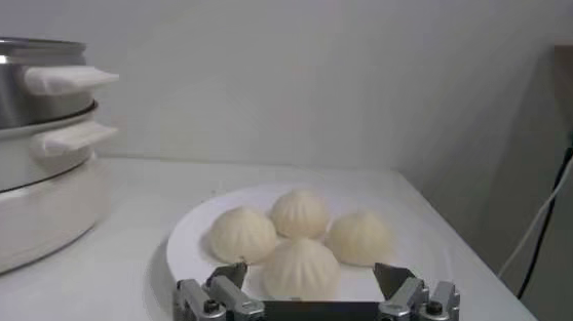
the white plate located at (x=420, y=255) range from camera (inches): 15
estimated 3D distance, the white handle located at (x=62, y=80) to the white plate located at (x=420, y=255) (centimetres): 41
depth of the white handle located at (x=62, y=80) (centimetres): 31
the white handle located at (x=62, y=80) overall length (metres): 0.09
